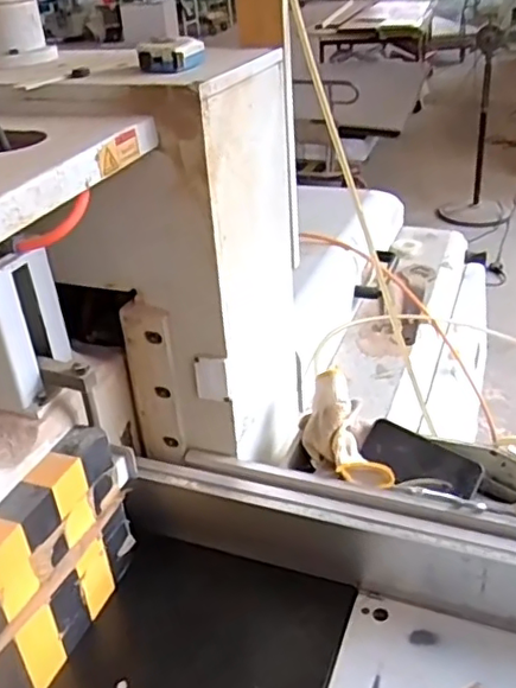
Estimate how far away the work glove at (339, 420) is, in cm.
90.1
